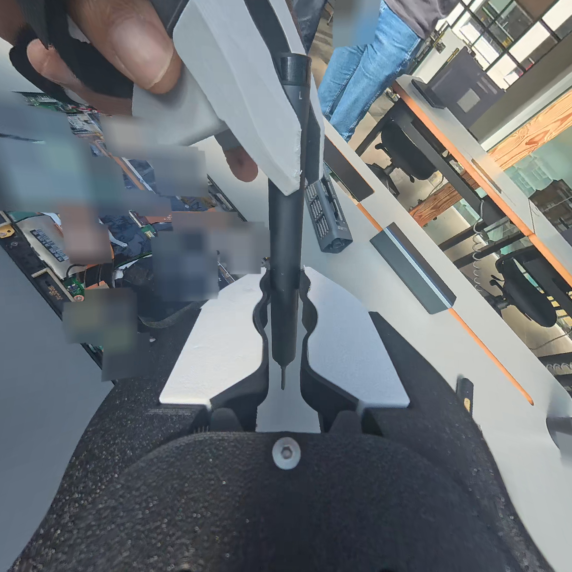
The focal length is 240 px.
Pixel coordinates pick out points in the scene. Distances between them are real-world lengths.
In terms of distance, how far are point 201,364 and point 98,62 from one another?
11.6 centimetres

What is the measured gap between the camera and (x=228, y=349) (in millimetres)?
77

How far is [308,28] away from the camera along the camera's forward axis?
1.732m

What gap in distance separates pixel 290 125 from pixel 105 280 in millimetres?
204

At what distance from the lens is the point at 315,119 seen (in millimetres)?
100

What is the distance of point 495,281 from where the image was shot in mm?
1945

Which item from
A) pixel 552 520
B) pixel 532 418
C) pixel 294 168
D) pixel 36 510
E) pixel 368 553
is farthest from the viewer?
pixel 532 418

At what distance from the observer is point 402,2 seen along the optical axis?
0.933m

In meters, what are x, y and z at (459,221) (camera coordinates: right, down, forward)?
(2.314, -0.865, 3.205)

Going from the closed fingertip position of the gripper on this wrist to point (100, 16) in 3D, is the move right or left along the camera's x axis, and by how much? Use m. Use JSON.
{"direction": "left", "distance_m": 0.053}

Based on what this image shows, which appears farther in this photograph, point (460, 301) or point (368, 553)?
point (460, 301)

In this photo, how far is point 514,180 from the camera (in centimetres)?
310.8

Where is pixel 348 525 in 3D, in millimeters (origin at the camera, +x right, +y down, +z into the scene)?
(11, 41, 41)

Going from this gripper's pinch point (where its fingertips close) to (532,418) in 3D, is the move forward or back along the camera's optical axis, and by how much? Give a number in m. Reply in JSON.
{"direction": "forward", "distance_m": 0.312}

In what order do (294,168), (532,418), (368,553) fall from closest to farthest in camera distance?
(368,553) < (294,168) < (532,418)

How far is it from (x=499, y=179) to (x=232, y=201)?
6.502 feet

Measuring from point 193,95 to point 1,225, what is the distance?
0.219 meters

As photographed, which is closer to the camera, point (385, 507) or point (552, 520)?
point (385, 507)

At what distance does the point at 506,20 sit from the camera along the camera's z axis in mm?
4163

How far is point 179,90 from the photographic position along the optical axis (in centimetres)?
8.3

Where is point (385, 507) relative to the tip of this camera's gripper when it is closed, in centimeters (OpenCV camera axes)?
(1.8, 4.8, -10.2)

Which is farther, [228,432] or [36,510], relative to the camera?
[36,510]

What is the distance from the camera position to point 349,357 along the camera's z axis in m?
0.076

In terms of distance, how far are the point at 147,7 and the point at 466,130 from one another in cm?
246.4

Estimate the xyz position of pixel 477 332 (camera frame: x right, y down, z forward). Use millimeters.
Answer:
(401, 97, 502)

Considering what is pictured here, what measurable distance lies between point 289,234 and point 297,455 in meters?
0.085

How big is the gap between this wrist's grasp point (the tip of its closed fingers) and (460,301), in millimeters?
542
